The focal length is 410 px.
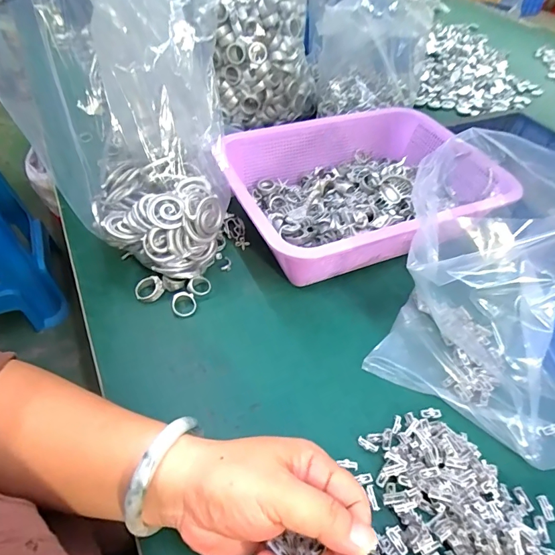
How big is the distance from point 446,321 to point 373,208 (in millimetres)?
150

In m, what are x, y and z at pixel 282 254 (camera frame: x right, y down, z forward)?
(0.004, -0.021, 0.361)

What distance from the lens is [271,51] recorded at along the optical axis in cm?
53.8

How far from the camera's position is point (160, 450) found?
228 millimetres

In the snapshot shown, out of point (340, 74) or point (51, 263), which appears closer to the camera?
point (340, 74)

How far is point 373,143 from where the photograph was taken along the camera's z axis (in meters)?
0.56

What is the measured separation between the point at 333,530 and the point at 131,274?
1.066 ft

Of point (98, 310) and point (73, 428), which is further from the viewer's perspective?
point (98, 310)

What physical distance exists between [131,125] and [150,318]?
230mm

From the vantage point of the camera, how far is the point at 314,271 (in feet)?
1.30

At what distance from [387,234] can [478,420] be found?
0.18 metres

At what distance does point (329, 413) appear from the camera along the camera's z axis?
33.7cm

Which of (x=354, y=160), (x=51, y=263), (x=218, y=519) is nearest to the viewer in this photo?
(x=218, y=519)

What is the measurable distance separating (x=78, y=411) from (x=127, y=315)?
148mm

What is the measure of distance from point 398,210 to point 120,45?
321 millimetres

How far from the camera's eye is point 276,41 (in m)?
0.54

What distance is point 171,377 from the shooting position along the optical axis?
13.82 inches

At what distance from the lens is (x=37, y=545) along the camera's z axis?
0.19 meters

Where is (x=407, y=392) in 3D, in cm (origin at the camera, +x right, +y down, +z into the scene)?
(11.3, 10.0, 35.4)

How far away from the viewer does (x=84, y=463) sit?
0.24m

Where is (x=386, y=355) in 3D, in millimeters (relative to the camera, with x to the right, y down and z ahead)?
(100, 72, 371)

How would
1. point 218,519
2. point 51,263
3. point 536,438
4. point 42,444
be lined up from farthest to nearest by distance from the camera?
point 51,263, point 536,438, point 42,444, point 218,519

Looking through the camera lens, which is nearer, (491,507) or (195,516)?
(195,516)
